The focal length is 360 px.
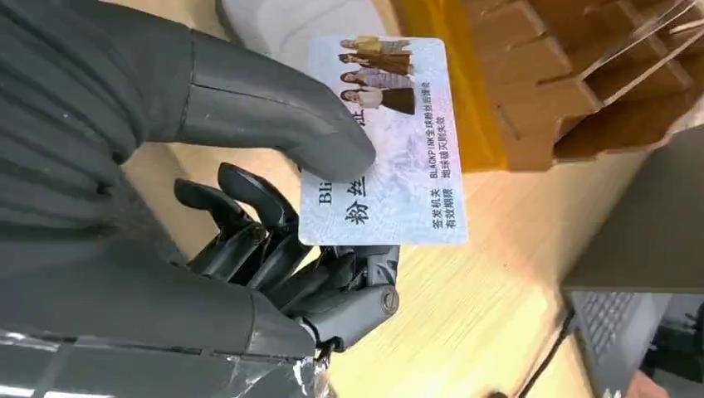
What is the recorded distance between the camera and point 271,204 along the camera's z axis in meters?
0.162

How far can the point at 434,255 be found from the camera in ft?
1.069

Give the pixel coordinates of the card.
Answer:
[386,141]

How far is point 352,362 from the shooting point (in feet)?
0.925
